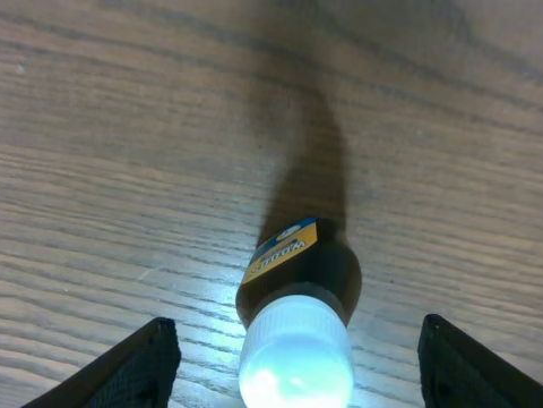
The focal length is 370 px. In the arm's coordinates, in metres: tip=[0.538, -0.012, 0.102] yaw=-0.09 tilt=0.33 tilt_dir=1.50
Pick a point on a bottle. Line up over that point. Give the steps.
Bottle: pixel (307, 349)
Going straight down, the gripper lands at: (285, 334)
Error right in the image ≈ 0.006 m
Error up in the image ≈ -0.002 m
Image right, in the arm's axes = (cos(yaw), sin(yaw)) = (cos(-0.09), sin(-0.09)) = (0.996, -0.090)
Image up, in the arm's axes = (-sin(yaw), cos(yaw)) = (0.090, 0.996)
Move = error right · image right + error up · image up = 0.006 · (0.996, -0.090) + (-0.002) · (0.090, 0.996) = (0.006, -0.003) m
Target = tip + move = (0.538, -0.012) + (0.006, -0.003) = (0.544, -0.015) m
Distance to move = √(0.006² + (-0.003)²) = 0.007 m
Already lined up (within 0.02 m)? 0.007 < 0.02, so yes
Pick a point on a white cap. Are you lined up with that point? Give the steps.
White cap: pixel (294, 373)
Going straight down, the gripper lands at: (285, 334)
Error right in the image ≈ 0.003 m
Error up in the image ≈ -0.008 m
Image right, in the arm's axes = (cos(yaw), sin(yaw)) = (cos(-0.09), sin(-0.09)) = (0.996, -0.090)
Image up, in the arm's axes = (-sin(yaw), cos(yaw)) = (0.090, 0.996)
Move = error right · image right + error up · image up = 0.003 · (0.996, -0.090) + (-0.008) · (0.090, 0.996) = (0.002, -0.008) m
Target = tip + move = (0.538, -0.012) + (0.002, -0.008) = (0.540, -0.020) m
Distance to move = √(0.002² + (-0.008)²) = 0.008 m
Lined up (within 0.02 m)? 0.008 < 0.02, so yes
